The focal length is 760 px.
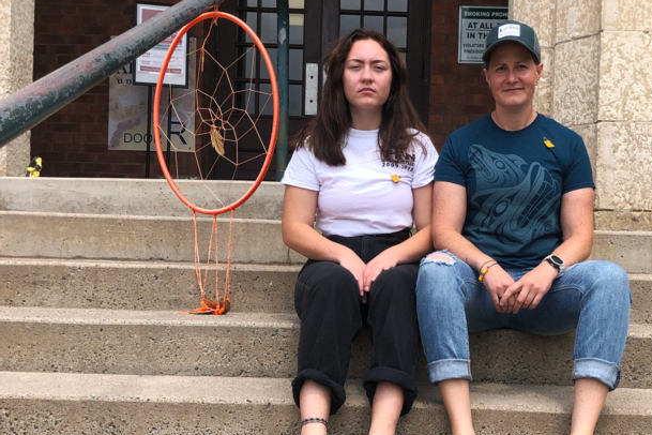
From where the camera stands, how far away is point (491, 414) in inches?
86.1

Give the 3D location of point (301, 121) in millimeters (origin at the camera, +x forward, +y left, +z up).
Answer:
(6914, 221, 868)

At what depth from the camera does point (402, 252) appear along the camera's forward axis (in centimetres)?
238

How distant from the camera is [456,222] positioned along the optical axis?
2.43 metres

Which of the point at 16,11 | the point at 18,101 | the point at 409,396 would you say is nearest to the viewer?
the point at 18,101

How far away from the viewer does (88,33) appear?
6.82 meters

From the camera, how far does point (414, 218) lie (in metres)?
2.57

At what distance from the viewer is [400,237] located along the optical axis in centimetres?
252

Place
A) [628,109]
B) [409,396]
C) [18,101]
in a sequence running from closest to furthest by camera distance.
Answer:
[18,101] < [409,396] < [628,109]

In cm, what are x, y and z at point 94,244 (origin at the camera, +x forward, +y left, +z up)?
(309, 92, -11)

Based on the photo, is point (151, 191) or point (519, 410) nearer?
point (519, 410)

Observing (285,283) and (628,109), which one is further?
(628,109)

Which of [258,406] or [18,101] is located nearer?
[18,101]

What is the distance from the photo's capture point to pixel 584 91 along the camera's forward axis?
354 cm

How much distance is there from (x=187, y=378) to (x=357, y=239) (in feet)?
2.29

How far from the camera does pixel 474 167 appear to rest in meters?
2.43

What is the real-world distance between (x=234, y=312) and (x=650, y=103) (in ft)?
6.84

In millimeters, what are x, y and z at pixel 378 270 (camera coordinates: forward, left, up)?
(2287, -158, -158)

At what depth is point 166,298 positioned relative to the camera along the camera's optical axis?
2.83 meters

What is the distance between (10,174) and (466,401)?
9.28 ft

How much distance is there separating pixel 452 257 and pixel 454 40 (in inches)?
188

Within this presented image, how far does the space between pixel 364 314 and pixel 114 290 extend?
1025mm

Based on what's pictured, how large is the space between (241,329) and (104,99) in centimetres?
488
